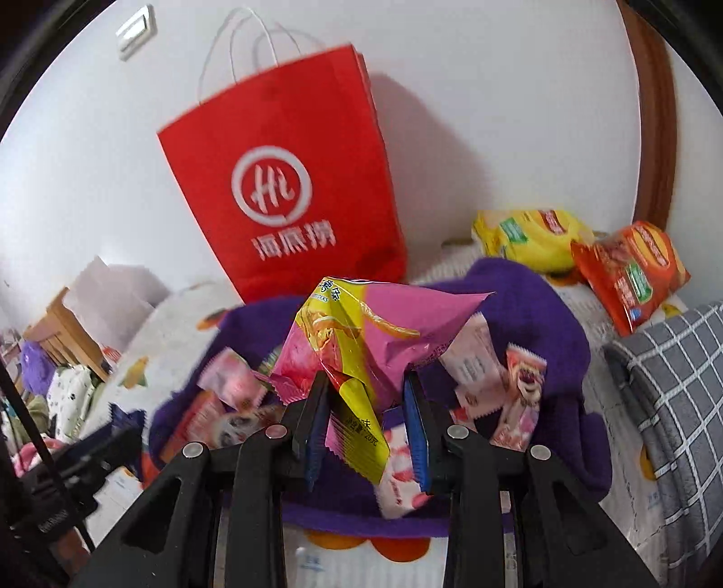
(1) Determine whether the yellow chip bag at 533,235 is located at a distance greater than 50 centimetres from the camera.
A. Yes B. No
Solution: B
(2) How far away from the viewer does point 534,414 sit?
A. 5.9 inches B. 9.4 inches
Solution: A
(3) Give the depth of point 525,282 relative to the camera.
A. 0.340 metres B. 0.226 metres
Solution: B
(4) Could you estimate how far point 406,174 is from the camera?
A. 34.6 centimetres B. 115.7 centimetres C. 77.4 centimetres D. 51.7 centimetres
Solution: A
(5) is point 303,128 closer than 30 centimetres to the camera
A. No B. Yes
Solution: B
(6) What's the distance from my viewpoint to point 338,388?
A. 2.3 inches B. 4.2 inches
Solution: B
